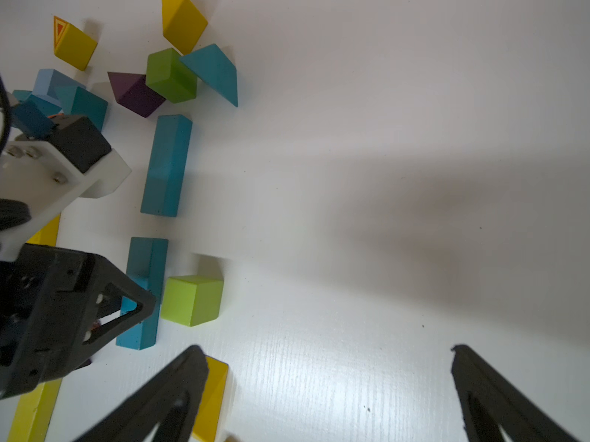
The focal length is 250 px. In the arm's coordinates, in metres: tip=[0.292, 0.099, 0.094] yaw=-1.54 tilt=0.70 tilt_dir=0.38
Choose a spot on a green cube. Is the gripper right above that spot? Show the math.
Green cube: pixel (193, 293)
Going straight down, the gripper lands at: (356, 320)
Offset right in the image ≈ -0.117 m
Offset up in the image ≈ 0.015 m
Image right, in the arm's axes = (cos(yaw), sin(yaw)) = (cos(-1.54), sin(-1.54)) = (0.031, -1.000)
Image up, in the arm's axes = (-sin(yaw), cos(yaw)) = (1.000, 0.031)
Move = offset right × image right + offset up × image up = -0.117 × (0.031, -1.000) + 0.015 × (1.000, 0.031) = (0.011, 0.117) m
Goal = tip + move = (0.292, 0.099) + (0.011, 0.117) = (0.303, 0.216) m
Distance to move = √(0.011² + 0.117²) = 0.118 m
Lined up (within 0.02 m)? 0.118 ≥ 0.02, so no
